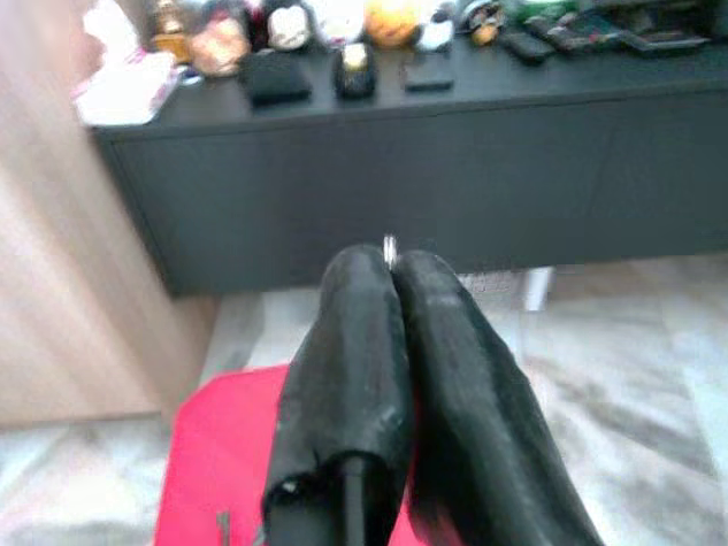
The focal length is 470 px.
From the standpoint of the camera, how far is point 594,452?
86.5 cm

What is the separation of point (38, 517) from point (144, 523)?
0.654ft

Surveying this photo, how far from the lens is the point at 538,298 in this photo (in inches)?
43.10

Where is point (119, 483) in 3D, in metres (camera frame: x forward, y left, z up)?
(0.869, 0.462, -0.396)

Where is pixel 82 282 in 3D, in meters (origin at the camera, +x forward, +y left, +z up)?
(0.654, 0.402, -0.013)

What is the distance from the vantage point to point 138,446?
3.024 feet

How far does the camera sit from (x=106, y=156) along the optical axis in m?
0.707

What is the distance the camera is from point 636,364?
100.1cm

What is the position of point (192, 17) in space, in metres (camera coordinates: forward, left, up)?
(0.805, 0.304, 0.453)

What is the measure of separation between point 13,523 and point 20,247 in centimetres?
55.7

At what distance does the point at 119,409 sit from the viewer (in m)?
0.862

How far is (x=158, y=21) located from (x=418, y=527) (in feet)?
3.460

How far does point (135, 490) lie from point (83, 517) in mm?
89

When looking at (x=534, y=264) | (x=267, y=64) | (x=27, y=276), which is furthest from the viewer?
(x=534, y=264)

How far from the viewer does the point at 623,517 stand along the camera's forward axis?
2.563 ft

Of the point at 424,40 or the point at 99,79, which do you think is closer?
the point at 99,79

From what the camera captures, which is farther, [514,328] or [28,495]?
[514,328]

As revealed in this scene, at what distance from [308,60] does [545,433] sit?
933 mm

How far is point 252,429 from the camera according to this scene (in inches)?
16.97

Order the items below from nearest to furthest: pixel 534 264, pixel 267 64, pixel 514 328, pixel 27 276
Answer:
1. pixel 27 276
2. pixel 267 64
3. pixel 534 264
4. pixel 514 328

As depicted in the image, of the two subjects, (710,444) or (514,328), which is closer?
(710,444)

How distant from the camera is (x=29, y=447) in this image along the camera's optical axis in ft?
3.065

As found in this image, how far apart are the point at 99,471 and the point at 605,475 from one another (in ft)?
3.103
